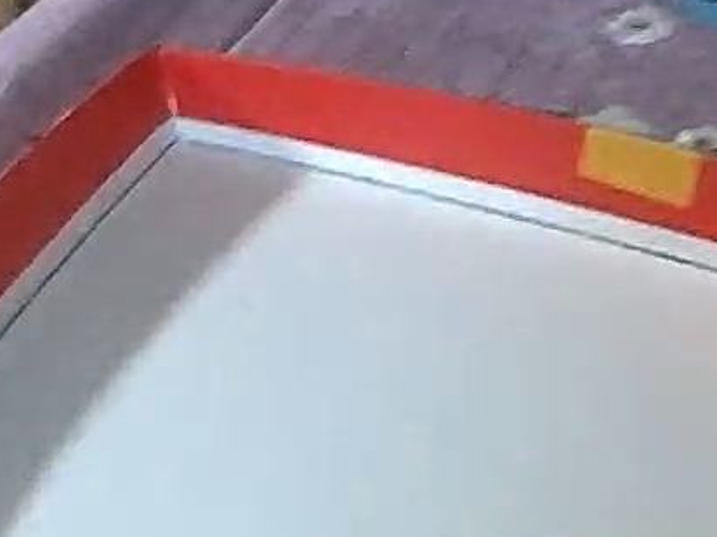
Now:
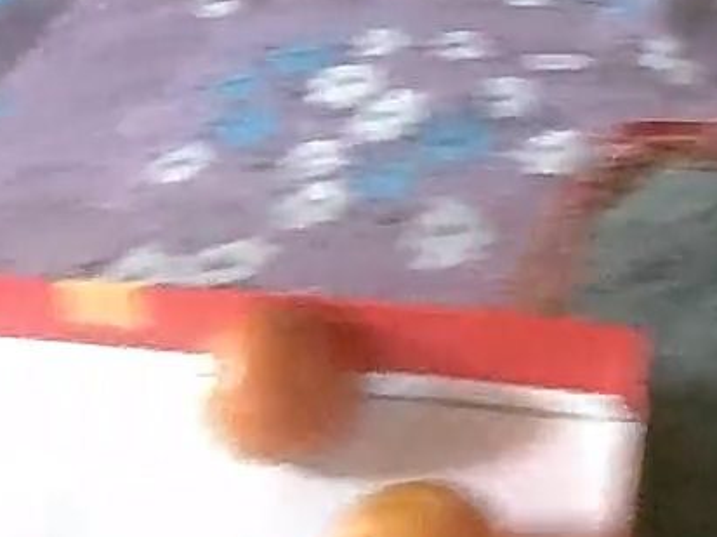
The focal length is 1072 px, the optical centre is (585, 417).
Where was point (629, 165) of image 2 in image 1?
out of view
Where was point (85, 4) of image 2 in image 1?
out of view
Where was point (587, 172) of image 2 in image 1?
out of view
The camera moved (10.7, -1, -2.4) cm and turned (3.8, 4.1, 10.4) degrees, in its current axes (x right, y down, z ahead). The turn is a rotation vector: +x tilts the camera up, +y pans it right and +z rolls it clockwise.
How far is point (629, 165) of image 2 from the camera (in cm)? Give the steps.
In image 1: out of view, so can't triangulate
Depth by eye ~ 30.5 cm
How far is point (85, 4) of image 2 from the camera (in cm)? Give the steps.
In image 1: out of view, so can't triangulate
Depth by eye ~ 39.2 cm
